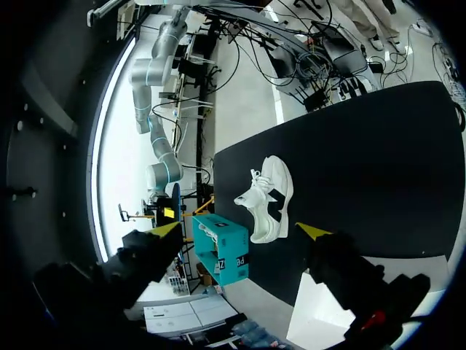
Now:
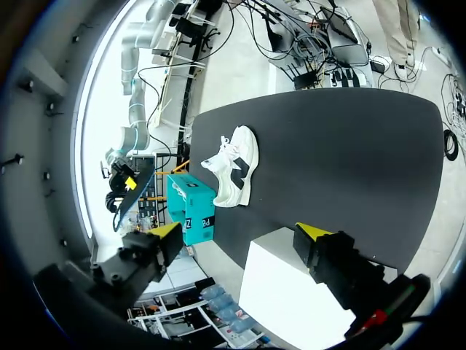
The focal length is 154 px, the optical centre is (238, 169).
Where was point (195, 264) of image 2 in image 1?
[224, 301]
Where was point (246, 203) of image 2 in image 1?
[285, 236]
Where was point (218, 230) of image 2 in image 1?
[254, 267]
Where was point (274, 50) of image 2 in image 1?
[279, 76]
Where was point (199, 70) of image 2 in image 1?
[207, 110]
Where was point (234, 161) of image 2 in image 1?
[269, 193]
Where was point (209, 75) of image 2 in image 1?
[218, 113]
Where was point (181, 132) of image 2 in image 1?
[199, 173]
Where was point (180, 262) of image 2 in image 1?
[208, 301]
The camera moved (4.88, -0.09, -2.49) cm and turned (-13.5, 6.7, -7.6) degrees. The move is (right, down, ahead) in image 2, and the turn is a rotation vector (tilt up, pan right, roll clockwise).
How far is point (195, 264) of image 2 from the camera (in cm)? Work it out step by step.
In image 1: (224, 301)
Lens distortion: too large to triangulate
Estimated depth: about 297.8 cm
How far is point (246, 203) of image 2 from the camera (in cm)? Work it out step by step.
In image 1: (285, 236)
Lens distortion: too large to triangulate
Estimated depth: about 54.8 cm
